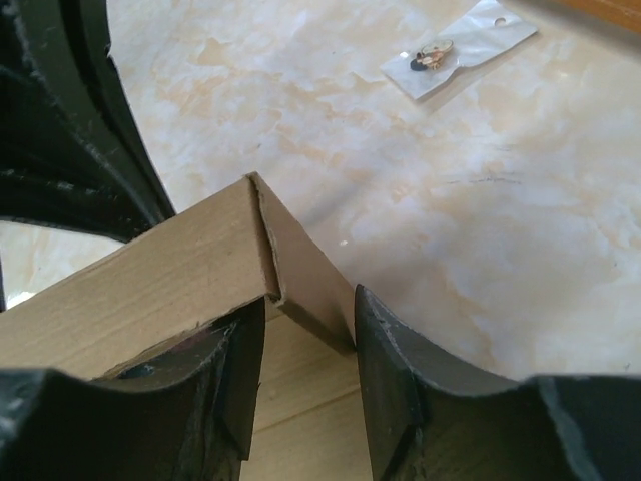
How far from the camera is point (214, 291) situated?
0.366 ft

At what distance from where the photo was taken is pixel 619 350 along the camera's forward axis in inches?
5.86

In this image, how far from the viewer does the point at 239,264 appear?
0.113m

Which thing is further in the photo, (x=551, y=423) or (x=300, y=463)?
(x=300, y=463)

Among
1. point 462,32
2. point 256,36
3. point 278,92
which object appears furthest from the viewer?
point 256,36

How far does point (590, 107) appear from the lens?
7.43 inches

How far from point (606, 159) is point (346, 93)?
5.80 inches

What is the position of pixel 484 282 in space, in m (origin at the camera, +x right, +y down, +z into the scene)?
(0.074, 0.017, 0.176)

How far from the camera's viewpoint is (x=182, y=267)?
0.395ft

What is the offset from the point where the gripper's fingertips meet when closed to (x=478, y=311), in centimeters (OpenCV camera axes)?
(7.3, 1.0, 2.4)

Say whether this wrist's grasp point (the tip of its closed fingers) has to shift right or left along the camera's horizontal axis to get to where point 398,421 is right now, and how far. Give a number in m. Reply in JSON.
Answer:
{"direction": "right", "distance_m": 0.019}

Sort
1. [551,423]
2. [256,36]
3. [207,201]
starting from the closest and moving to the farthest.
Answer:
[551,423]
[207,201]
[256,36]

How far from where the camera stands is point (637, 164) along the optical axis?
0.172 metres

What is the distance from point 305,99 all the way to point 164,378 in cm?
22.7

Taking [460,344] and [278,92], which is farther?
[278,92]

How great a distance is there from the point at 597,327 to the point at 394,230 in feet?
0.313

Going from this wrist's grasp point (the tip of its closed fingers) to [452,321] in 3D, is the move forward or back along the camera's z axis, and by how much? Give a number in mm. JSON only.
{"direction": "forward", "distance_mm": 26}

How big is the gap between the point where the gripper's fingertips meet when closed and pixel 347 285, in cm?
4.8

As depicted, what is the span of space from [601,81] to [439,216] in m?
0.104

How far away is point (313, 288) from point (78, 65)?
0.112 m

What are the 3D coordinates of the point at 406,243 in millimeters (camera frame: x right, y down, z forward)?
(43, 0, 197)

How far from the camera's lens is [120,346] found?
4.49 inches

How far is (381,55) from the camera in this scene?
0.252m

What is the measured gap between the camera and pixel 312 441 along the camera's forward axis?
6.96 inches

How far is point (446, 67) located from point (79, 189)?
0.664ft

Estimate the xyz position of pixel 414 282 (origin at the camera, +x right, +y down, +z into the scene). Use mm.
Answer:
(45, 18, 188)

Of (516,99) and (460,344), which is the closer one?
(460,344)
